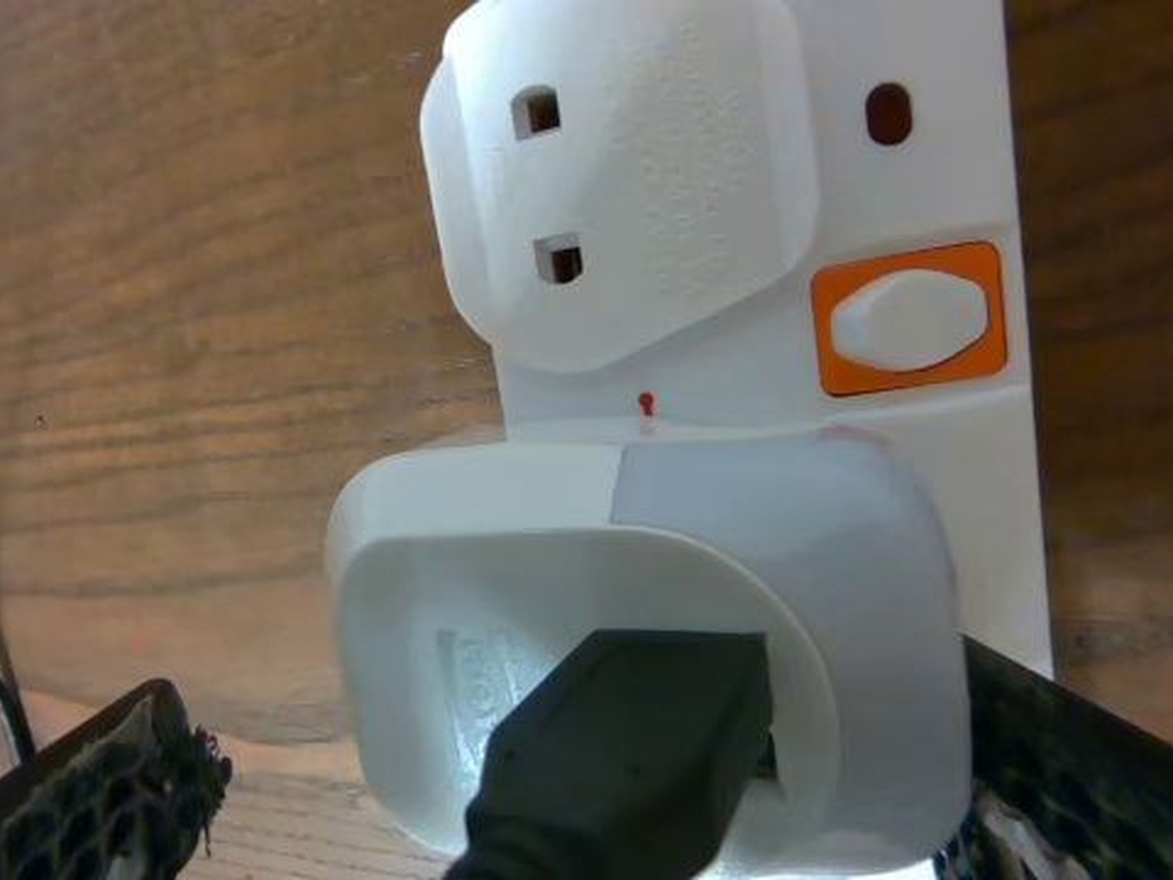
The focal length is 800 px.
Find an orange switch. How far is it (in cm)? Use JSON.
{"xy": [856, 375], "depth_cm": 9.4}
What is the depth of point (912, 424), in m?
0.094
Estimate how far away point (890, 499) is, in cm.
7.2
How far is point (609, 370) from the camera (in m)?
0.102
